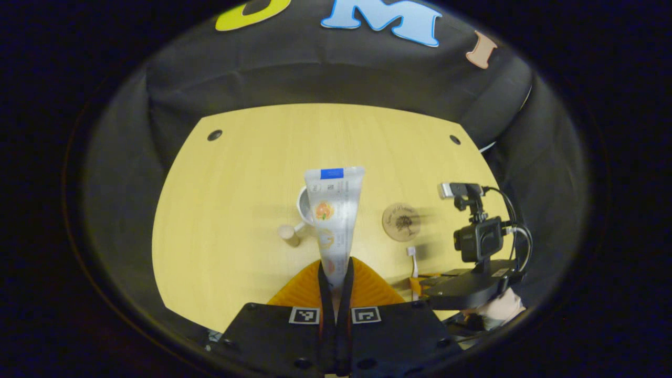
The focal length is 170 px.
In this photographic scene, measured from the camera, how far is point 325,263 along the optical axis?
0.368ft

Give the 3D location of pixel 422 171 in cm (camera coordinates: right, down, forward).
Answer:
(26.6, -6.9, 46.0)

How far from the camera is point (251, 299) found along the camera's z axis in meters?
0.26

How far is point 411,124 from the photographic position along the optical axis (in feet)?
1.90

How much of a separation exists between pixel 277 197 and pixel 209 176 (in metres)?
0.25

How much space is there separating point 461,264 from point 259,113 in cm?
90.8

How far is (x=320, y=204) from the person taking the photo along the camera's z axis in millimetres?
103

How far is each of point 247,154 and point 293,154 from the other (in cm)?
14.8

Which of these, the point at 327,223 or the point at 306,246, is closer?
the point at 327,223

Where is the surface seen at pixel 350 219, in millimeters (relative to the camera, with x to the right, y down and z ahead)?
(9, 20, 105)

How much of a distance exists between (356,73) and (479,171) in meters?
0.64

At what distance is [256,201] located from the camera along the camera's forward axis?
37.6 cm

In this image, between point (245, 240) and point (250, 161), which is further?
point (250, 161)

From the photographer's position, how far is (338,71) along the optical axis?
1.497 feet

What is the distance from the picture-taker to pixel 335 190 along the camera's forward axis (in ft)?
0.34

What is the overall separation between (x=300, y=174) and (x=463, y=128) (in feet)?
2.91

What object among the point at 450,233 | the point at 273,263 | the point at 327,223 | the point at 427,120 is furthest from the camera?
the point at 427,120

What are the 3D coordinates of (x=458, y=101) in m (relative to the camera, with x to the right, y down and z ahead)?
(0.569, -0.479, 0.510)

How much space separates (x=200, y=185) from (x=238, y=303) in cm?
38.2

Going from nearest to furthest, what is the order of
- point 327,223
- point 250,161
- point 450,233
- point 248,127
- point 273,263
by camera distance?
point 327,223 < point 273,263 < point 450,233 < point 250,161 < point 248,127

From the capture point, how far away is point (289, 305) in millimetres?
73

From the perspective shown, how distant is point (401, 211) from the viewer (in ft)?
1.28
